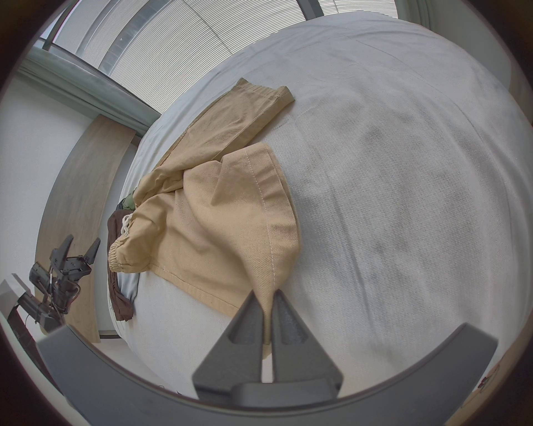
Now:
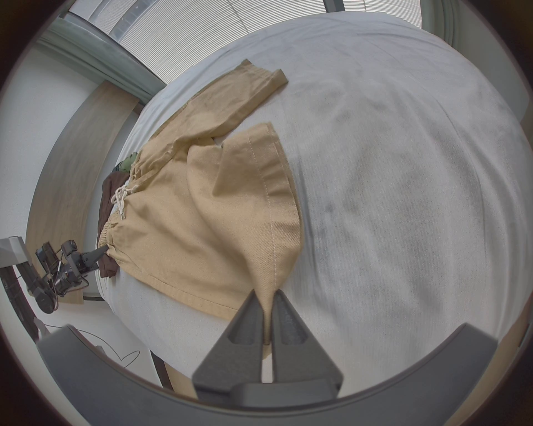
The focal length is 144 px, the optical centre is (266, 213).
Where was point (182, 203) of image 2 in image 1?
[197, 252]
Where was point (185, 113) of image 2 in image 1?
[184, 142]
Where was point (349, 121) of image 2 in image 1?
[380, 139]
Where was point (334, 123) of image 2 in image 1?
[363, 143]
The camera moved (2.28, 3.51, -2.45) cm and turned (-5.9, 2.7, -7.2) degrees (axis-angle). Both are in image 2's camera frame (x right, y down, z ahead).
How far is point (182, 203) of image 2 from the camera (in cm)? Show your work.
Same point in image 1: (197, 252)
Lens distortion: too large to triangulate
Depth by eye ≈ 19.0 cm
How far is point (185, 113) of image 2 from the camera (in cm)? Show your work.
Same point in image 1: (184, 142)
Lens distortion: too large to triangulate
Depth by eye ≈ 30.8 cm
